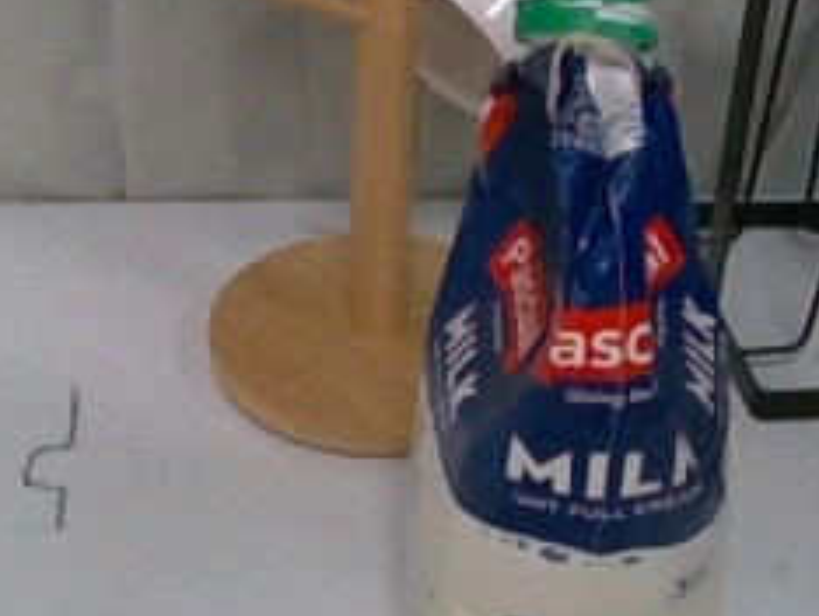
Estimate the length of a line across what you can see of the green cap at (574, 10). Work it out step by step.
Real span ~ 2.8 cm
Endpoints: (516, 10), (649, 10)
Apparent span = 649 - 516 = 133 px
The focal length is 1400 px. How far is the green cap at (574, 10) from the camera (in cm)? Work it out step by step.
Depth = focal length * real span / apparent span = 1400 * 2.8 / 133 = 29.5 cm
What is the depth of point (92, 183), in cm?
61.5
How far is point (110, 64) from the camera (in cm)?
57.1
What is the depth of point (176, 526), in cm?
45.5
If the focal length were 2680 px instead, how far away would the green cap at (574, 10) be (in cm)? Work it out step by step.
Depth = focal length * real span / apparent span = 2680 * 2.8 / 133 = 56.4 cm
